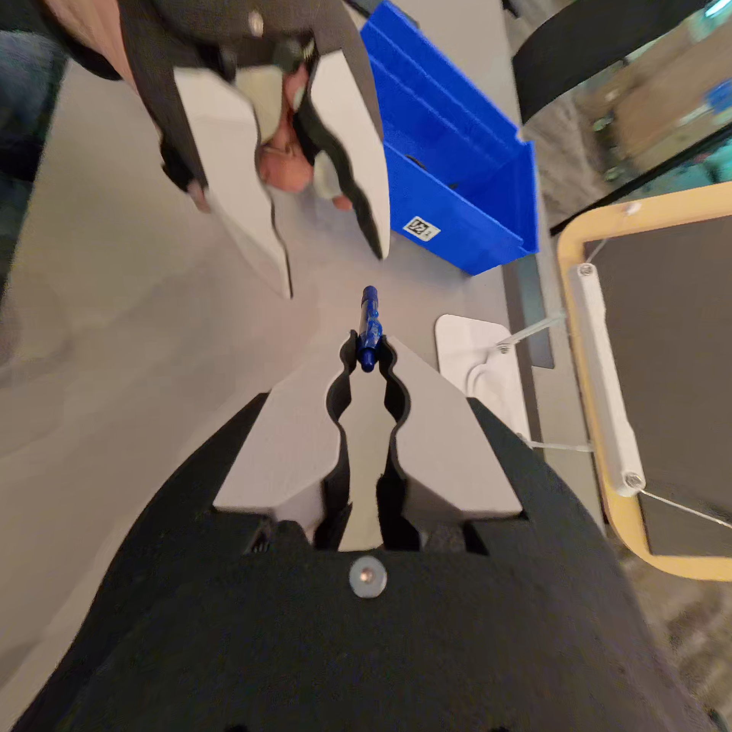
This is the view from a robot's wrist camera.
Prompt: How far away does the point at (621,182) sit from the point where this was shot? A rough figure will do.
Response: approx. 300 cm

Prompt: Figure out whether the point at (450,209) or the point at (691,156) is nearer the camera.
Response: the point at (450,209)

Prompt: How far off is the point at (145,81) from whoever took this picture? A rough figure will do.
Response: approx. 12 cm

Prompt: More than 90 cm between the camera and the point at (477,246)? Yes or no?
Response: no

